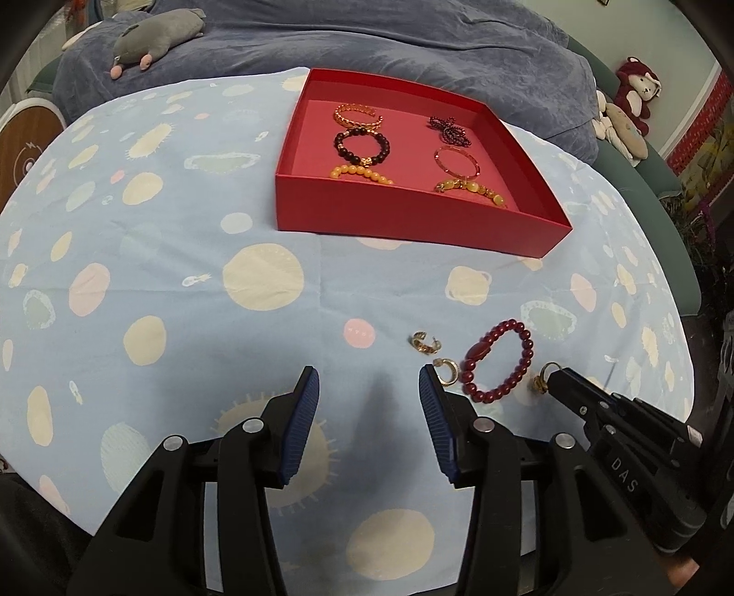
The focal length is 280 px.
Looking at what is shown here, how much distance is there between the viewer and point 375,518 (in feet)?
0.388

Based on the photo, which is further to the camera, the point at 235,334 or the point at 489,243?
the point at 489,243

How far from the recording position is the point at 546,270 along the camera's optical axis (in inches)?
9.13

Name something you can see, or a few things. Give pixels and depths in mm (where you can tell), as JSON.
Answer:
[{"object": "gold ring", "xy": [424, 342]}, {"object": "blue-covered bed", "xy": [367, 41]}, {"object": "grey plush toy", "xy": [155, 39]}, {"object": "small gold earring", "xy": [541, 378], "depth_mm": 169}, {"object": "gold hoop earring", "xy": [447, 369]}, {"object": "dark red bead bracelet", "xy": [499, 361]}]

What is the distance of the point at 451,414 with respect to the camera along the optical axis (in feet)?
0.278

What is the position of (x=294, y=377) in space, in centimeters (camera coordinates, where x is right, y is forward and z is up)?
(-4.0, 14.8, -4.4)

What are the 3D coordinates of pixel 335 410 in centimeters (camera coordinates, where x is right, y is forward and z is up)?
(-1.7, 14.4, -6.1)

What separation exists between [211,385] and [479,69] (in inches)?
49.28

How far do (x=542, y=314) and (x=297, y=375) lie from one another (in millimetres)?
197

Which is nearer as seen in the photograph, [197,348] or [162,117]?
[197,348]

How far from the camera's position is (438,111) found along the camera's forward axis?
317mm

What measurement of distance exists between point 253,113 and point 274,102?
39mm

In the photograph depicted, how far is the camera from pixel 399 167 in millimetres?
254

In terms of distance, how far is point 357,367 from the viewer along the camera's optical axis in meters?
0.158

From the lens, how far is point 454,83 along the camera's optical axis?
675mm

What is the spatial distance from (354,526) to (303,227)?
18.9cm

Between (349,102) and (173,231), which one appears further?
(349,102)

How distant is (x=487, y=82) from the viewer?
705mm
